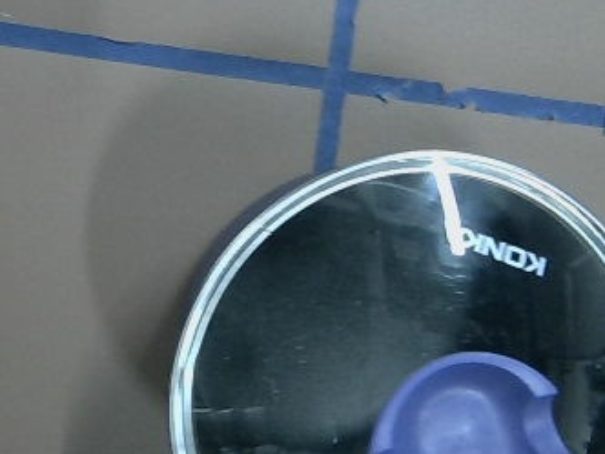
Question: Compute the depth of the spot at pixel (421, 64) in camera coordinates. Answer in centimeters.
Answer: around 38.4 cm

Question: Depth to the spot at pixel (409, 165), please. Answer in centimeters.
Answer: around 31.8 cm

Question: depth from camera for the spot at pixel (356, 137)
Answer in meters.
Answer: around 0.382 m

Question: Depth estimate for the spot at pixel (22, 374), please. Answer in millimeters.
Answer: around 365 mm

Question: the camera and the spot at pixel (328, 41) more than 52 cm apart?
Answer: nope

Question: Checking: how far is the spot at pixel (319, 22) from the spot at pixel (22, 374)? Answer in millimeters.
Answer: around 203 mm

